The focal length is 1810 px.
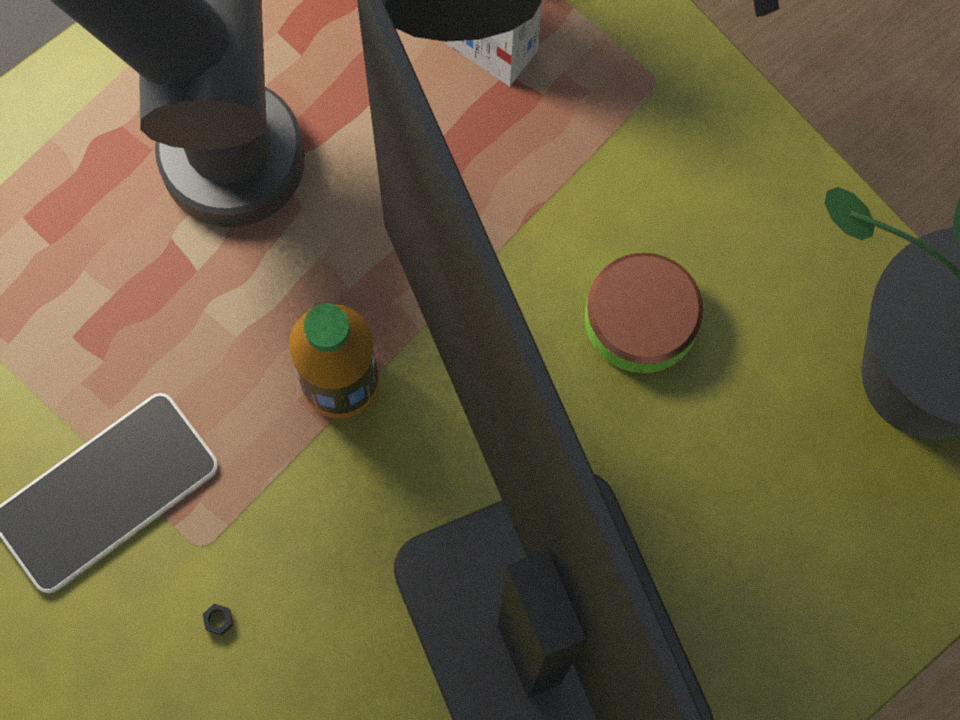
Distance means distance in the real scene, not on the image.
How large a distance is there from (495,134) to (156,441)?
34.8cm

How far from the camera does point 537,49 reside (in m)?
1.41

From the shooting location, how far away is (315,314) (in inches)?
47.27

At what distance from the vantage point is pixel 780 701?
1279mm

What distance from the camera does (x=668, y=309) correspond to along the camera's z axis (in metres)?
1.32

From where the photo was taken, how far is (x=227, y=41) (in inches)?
46.40

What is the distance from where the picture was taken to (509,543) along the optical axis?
129.7cm

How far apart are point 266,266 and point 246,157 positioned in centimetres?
9.3

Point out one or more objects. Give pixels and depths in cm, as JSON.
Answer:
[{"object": "nut", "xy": [209, 614], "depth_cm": 128.3}, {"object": "can", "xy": [643, 312], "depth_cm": 131.9}]

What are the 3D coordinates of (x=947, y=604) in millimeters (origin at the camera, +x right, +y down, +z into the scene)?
(335, 175, 1299)

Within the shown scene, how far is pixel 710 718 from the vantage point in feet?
4.15

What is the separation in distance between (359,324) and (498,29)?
1.026 feet

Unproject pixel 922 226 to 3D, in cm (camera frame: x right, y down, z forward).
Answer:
(56.0, -16.9, 229.2)

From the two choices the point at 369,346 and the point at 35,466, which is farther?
the point at 35,466

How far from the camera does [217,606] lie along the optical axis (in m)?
1.28

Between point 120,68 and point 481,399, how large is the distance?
50.4 cm
